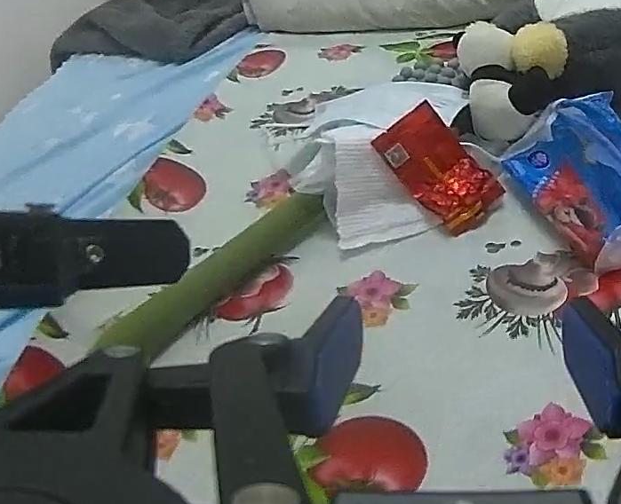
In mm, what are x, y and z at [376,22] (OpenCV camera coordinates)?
(78, -291, 802)

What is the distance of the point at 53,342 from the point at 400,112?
342 millimetres

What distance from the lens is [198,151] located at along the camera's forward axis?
0.670 meters

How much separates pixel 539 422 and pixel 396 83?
347 millimetres

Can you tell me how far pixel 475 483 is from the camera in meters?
0.336

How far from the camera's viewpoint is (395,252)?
1.637ft

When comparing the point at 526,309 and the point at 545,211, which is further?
the point at 545,211

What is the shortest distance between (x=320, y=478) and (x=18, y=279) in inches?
10.81

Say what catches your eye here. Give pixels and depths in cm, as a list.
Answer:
- white tissue (366, 192): 51.3 cm
- green roll (219, 269): 50.7 cm
- red foil packet (438, 168): 50.5 cm
- blue snack bag (587, 174): 45.6 cm

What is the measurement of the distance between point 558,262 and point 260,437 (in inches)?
15.93

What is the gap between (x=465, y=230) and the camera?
0.494 metres

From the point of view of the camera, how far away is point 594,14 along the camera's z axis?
19.24 inches

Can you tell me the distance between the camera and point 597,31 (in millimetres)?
480

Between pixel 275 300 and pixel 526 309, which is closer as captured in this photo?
pixel 526 309

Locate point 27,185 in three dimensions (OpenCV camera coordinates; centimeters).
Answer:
(-34.4, -6.7, 74.1)

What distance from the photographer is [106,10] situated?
106.2cm

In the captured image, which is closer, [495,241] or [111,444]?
[111,444]

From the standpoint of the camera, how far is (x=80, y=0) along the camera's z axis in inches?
66.96
